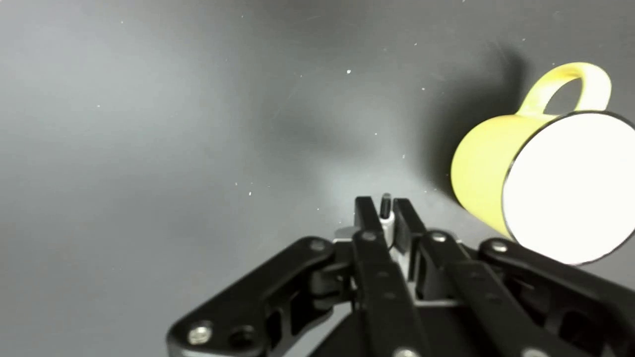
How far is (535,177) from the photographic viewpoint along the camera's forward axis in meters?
0.215

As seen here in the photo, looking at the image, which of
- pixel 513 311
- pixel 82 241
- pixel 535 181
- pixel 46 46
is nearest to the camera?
pixel 513 311

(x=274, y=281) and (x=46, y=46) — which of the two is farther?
(x=46, y=46)

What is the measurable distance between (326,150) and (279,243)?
0.278 ft

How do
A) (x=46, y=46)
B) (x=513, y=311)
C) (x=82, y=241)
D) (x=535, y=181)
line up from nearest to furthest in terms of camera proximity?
(x=513, y=311) → (x=535, y=181) → (x=46, y=46) → (x=82, y=241)

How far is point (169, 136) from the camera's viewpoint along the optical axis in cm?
27.5

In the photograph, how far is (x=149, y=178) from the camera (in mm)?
279

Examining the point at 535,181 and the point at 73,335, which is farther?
the point at 73,335

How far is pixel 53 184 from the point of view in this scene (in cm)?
27.3

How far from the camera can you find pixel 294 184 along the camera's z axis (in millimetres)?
290

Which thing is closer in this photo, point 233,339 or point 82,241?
point 233,339

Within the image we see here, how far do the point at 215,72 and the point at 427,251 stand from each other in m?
0.213

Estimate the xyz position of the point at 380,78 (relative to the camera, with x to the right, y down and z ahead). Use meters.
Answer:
(0.047, -0.079, 0.281)

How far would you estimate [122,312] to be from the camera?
0.297 meters

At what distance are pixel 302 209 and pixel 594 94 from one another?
0.205 metres

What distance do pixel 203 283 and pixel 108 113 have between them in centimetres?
15.0

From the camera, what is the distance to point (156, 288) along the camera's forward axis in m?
0.296

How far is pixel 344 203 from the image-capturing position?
29.7 cm

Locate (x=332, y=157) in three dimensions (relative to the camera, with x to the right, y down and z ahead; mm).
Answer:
(10, -18, 289)

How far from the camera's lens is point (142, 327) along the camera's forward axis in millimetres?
302

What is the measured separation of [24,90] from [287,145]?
0.190 m

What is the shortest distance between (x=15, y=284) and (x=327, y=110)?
0.916 feet

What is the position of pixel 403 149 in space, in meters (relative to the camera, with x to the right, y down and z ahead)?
(0.068, -0.024, 0.293)
